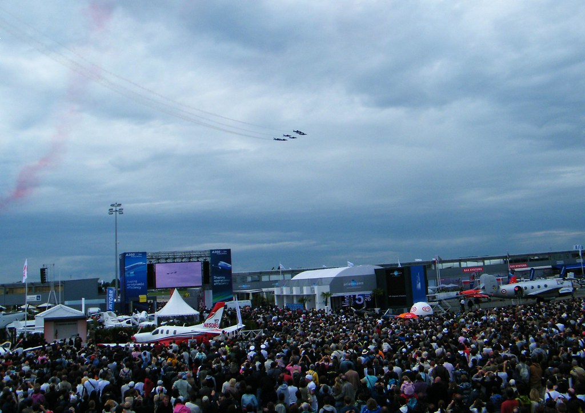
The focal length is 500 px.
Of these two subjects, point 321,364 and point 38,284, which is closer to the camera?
point 321,364

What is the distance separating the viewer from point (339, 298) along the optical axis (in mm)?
47469

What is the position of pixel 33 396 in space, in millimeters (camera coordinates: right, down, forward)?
(-5197, 3805, 10039)

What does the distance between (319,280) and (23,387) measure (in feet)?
128

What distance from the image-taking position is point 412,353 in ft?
45.5

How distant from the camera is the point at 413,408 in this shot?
8.55m

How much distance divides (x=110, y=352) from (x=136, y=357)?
276cm

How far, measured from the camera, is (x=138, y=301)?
5006 centimetres

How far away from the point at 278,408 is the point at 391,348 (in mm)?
7281

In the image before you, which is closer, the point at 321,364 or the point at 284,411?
the point at 284,411

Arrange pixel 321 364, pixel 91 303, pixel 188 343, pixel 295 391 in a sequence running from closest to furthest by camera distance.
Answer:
pixel 295 391 < pixel 321 364 < pixel 188 343 < pixel 91 303

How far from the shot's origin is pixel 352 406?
30.4 ft

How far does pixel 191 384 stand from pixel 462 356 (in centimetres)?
659

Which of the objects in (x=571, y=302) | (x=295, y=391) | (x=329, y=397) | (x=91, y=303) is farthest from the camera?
(x=91, y=303)

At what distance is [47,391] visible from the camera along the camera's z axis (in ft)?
36.2

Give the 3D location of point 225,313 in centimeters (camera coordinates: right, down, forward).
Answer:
(-541, 865, 4031)

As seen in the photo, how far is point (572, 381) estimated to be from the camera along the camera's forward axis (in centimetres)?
926

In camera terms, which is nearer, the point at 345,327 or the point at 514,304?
the point at 345,327

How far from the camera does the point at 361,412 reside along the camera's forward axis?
827 cm

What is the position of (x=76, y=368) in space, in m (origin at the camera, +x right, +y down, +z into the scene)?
(-5.51, 4.13, 12.80)

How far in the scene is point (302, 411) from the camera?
823 cm

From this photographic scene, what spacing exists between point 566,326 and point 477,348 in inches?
322

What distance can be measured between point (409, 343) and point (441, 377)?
6452mm
